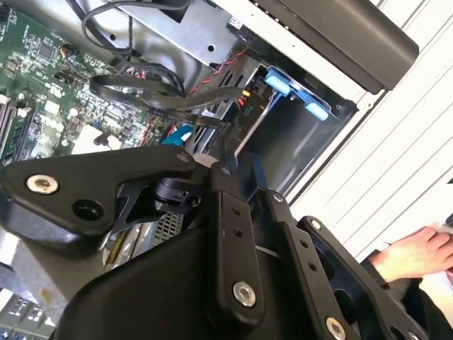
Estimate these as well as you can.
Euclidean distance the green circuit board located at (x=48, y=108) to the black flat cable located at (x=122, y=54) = 0.106 m.
